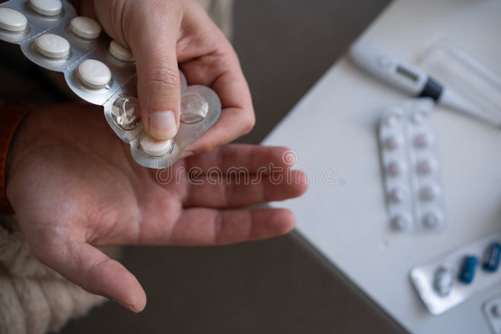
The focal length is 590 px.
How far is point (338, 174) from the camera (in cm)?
35.4
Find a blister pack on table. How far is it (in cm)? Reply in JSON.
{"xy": [411, 167], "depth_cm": 36.6}
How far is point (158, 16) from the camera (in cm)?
30.1
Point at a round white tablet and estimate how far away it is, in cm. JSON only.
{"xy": [52, 46], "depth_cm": 29.8}
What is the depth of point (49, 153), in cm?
31.5
